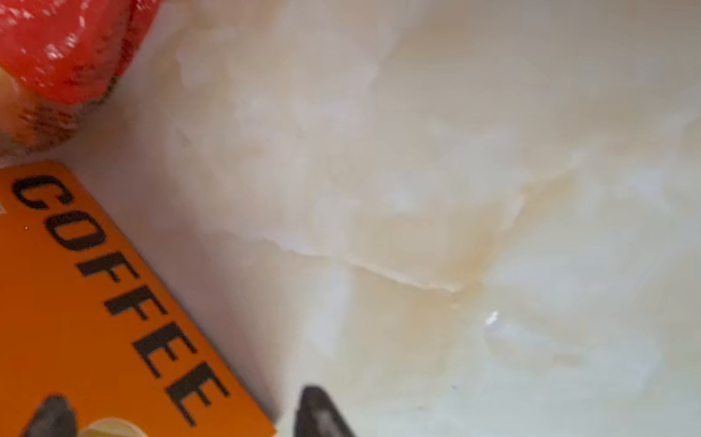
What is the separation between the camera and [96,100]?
0.545 ft

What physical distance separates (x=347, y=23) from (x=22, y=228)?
10.7 cm

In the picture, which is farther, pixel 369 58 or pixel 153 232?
pixel 153 232

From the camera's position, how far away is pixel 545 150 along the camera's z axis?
0.15m

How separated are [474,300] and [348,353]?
3.7 centimetres

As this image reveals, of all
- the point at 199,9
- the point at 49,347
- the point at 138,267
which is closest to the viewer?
the point at 49,347

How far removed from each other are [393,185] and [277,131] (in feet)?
0.11

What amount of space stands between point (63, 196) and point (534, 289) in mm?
137

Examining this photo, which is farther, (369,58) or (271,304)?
(271,304)

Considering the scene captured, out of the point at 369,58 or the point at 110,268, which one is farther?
the point at 110,268

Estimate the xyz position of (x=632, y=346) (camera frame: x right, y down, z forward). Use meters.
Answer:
(0.055, 0.022, 0.154)

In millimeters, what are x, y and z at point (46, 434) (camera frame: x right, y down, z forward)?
(-41, 28, 82)

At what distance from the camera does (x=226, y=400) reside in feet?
0.60

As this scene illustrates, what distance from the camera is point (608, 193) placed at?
146 millimetres

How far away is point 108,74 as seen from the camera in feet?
0.53

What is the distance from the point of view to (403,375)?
0.17 meters

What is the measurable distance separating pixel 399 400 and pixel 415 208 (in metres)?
0.05

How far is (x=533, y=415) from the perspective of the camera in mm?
165

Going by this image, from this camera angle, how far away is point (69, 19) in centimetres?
12.9

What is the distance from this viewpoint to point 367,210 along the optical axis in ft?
0.54

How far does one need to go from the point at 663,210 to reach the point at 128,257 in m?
0.14

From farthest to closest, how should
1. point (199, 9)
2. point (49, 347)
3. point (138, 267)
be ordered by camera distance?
point (138, 267) → point (199, 9) → point (49, 347)

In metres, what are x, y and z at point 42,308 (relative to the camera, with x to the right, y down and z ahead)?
(-0.079, 0.023, 0.150)
